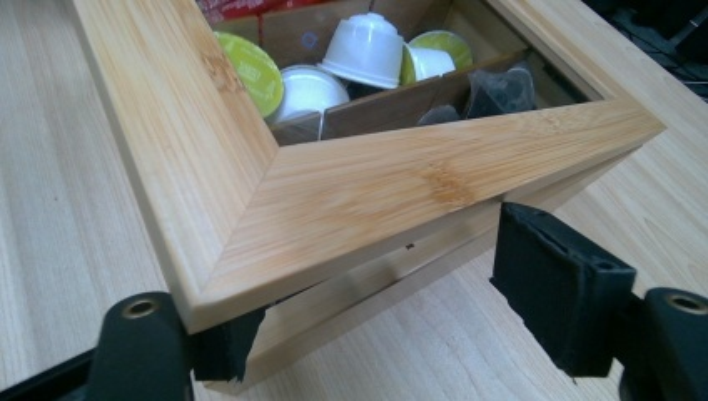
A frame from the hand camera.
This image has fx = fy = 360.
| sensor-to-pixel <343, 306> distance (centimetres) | 10.4 |
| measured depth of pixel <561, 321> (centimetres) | 7.2 |
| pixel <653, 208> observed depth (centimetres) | 26.9 |
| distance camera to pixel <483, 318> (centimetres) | 20.3 |
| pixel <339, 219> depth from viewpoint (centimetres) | 7.2 |
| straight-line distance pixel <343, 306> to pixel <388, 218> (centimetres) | 4.0 |
